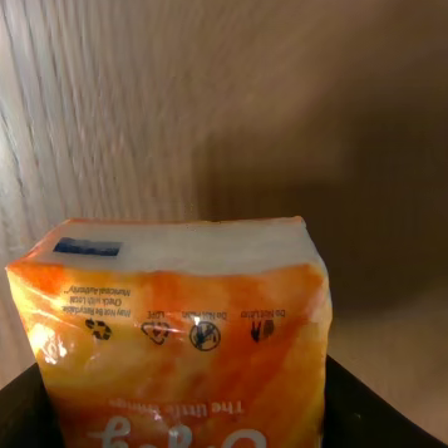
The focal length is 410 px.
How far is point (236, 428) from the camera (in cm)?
6.5
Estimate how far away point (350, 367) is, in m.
0.15
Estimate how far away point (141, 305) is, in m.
0.06
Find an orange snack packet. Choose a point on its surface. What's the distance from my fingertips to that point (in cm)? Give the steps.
Where the fingertips would meet: at (179, 366), depth ≈ 9.5 cm
Orange snack packet: at (176, 310), depth ≈ 6.2 cm
Ahead = object depth − fingertip depth = 6.2 − 9.5 = -3.3 cm
Right of the fingertips ≈ 0.0 cm
Down from the fingertips ≈ -2.0 cm
Distance = √(ahead² + right² + down²) = √((-3.3)² + 0.0² + (-2.0)²) = 3.9 cm
